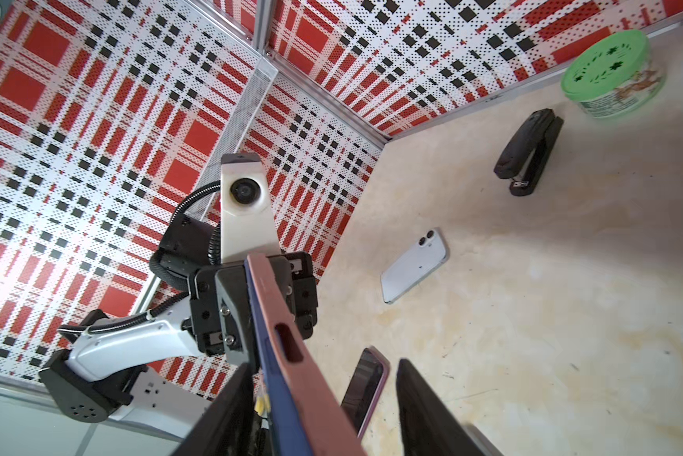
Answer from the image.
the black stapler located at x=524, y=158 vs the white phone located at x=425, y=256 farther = The white phone.
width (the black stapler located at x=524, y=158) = 2 in.
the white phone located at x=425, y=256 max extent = 6 in.
